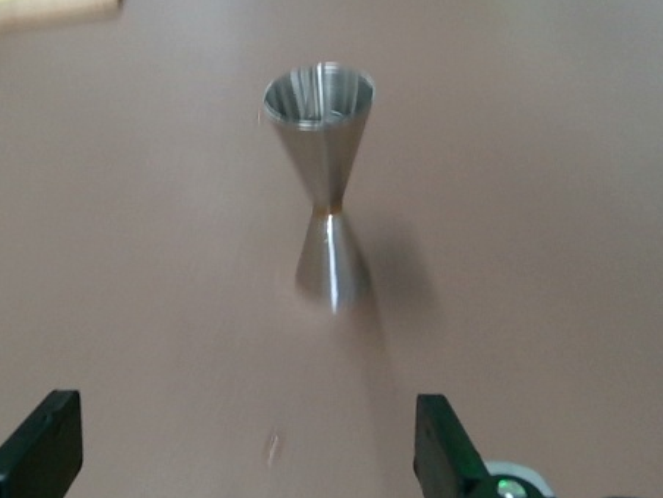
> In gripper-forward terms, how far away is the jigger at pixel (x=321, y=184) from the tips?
About 3.9 inches.
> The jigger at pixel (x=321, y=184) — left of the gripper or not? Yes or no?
no
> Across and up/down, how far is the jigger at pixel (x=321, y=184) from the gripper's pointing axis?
1.0 inches to the right, 2.2 inches up.
